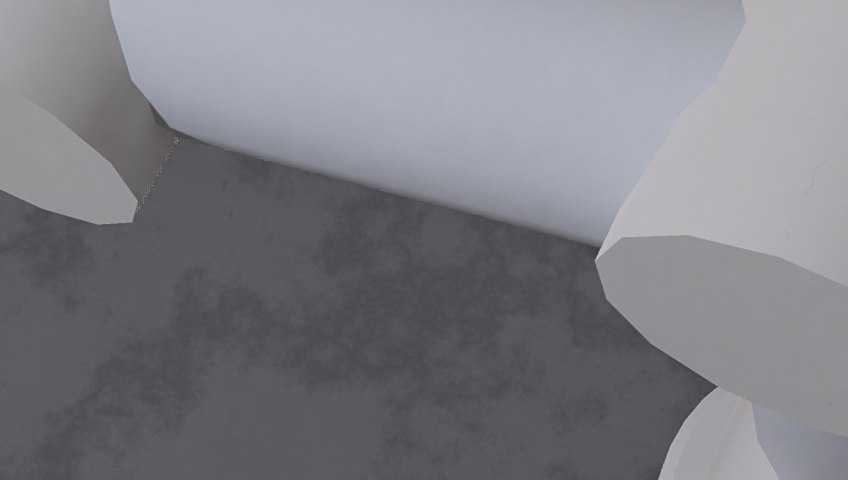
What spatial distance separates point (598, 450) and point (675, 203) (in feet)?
1.050

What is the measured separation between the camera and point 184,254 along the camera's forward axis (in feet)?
2.443

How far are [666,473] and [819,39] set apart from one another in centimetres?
29.5

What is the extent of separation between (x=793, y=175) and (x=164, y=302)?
1.242 feet

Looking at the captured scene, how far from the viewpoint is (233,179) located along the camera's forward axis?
29.71 inches

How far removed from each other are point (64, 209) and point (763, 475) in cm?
19.9

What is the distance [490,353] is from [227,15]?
0.288m

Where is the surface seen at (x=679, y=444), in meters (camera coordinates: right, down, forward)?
(0.082, 0.066, 0.684)

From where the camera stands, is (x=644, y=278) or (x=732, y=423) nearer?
(x=644, y=278)

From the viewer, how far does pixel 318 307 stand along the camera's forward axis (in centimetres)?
73.7

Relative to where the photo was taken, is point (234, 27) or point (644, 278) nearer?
point (644, 278)

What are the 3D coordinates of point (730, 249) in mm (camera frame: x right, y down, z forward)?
(57, 2, 396)

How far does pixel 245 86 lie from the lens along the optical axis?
0.467 metres

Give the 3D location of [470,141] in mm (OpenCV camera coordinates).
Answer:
(10, -21, 447)

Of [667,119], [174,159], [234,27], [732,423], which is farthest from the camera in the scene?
[174,159]

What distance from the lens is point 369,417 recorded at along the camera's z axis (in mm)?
723

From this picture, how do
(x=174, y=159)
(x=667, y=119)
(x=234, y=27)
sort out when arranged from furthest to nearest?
(x=174, y=159)
(x=234, y=27)
(x=667, y=119)

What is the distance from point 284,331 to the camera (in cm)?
73.4

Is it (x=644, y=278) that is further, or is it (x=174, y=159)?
(x=174, y=159)

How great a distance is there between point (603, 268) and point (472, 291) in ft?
1.000

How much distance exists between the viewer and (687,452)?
682 millimetres

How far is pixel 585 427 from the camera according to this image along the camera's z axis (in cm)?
72.1

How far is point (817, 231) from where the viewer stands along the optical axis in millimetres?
391
